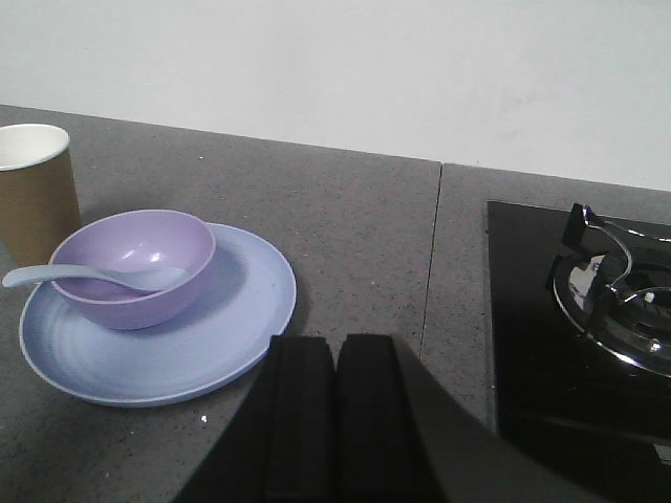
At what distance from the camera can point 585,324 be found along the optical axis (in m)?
0.46

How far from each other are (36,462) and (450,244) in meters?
0.42

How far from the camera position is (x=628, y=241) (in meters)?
0.50

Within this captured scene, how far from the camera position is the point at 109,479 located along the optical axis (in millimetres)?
343

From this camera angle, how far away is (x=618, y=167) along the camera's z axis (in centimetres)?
69.3

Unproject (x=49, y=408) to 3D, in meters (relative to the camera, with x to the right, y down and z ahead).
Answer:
(-0.209, 0.128, 0.386)

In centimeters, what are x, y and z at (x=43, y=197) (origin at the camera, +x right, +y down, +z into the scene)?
(-25.0, -3.3, 45.3)

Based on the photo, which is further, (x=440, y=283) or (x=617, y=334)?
(x=440, y=283)

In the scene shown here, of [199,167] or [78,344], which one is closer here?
[78,344]

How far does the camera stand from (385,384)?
0.10 meters

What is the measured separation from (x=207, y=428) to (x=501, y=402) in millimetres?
221

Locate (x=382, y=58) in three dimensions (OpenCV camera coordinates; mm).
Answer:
(64, -235, 688)

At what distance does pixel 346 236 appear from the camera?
583 mm

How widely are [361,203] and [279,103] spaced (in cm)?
22.2

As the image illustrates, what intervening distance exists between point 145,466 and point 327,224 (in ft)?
1.06

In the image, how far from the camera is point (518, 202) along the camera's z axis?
2.156 ft

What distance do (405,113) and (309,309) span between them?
359 mm

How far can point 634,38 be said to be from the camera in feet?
2.00

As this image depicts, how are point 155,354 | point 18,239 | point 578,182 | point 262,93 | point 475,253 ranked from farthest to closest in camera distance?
1. point 262,93
2. point 578,182
3. point 475,253
4. point 18,239
5. point 155,354

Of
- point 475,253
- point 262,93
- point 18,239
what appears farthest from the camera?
point 262,93

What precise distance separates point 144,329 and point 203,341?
0.178ft

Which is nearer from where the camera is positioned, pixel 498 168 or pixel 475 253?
pixel 475 253

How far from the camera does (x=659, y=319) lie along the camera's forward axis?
0.44m
